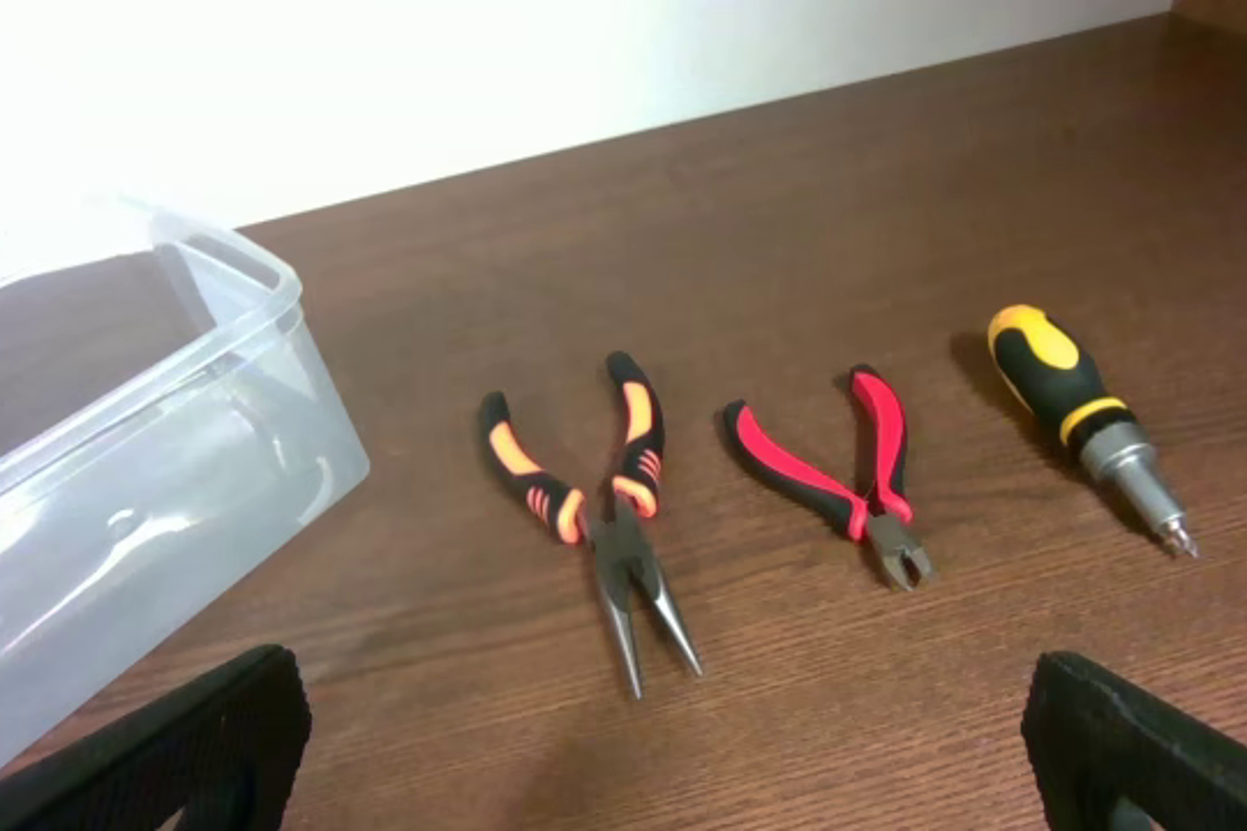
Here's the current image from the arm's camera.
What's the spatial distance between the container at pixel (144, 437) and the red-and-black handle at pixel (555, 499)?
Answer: About 136 mm
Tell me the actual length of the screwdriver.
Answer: About 114 mm
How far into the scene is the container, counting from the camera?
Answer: About 237 mm
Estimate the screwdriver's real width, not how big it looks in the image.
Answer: About 24 mm
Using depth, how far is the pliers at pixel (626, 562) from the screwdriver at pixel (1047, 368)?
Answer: About 176 mm
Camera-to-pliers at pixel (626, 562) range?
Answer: About 265 mm
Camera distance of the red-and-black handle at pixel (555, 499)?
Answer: About 284 mm
